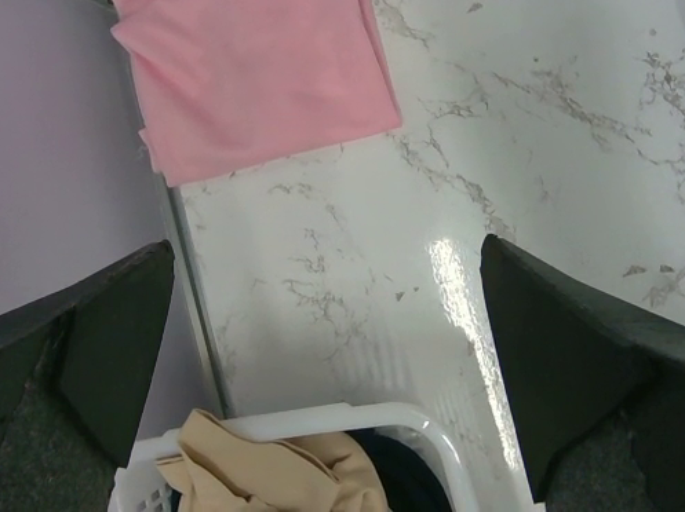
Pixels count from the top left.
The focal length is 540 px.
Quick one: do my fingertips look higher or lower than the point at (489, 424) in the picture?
Higher
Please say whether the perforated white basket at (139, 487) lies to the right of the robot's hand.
No
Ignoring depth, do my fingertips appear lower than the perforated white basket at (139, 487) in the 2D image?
No
